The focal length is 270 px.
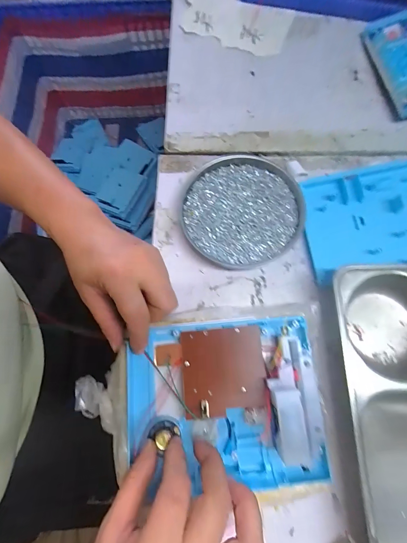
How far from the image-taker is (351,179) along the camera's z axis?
318mm

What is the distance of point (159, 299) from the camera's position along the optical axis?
239mm

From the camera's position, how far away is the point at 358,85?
376 mm

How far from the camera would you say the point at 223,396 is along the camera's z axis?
0.24 m

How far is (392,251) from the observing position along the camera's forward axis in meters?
0.30

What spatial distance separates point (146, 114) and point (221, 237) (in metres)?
1.04

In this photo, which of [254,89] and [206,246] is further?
[254,89]

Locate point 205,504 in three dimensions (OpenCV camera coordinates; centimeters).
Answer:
(0.1, 15.3, 18.0)

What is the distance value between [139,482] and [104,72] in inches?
46.76

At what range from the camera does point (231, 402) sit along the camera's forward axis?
0.24 m

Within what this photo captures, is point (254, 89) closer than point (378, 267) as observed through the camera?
No

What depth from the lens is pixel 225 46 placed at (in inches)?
15.75

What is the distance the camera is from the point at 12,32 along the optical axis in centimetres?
89.5

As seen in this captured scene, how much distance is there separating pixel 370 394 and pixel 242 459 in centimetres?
12.7

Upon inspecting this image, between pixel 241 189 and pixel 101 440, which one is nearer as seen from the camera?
pixel 241 189

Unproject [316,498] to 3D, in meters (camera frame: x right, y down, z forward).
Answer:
(0.104, 0.209, 0.253)

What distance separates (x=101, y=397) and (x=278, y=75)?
1.494ft

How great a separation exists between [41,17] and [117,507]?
1.17 metres

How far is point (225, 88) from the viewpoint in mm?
375

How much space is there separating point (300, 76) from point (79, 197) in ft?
1.11

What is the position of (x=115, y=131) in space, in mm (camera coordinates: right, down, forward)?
(-376, -599, 1180)
